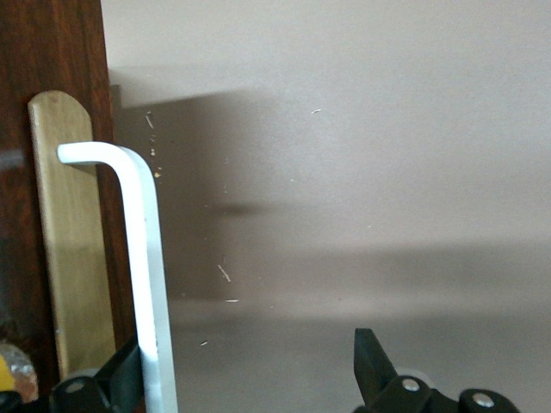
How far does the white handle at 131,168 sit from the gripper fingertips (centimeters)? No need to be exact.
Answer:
Distance is 10 cm.
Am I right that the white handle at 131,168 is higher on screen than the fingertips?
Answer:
Yes.
